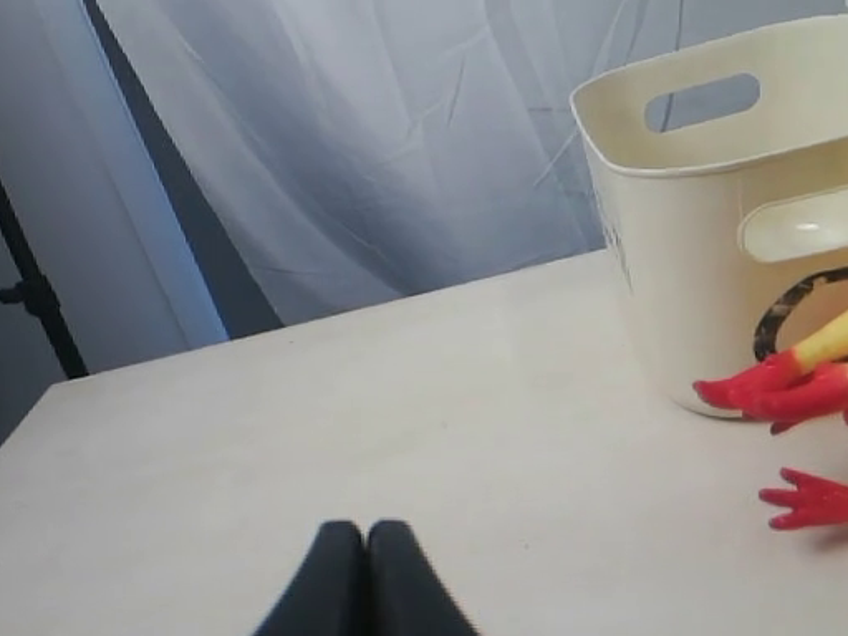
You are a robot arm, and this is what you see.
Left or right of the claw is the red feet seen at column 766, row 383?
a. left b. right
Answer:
b
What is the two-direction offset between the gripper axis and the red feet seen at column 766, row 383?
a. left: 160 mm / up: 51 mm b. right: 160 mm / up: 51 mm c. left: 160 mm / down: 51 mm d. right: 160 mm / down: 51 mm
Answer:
d
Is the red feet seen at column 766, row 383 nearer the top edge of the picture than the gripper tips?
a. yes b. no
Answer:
a
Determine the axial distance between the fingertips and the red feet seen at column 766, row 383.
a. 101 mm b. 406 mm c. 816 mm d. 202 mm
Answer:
d
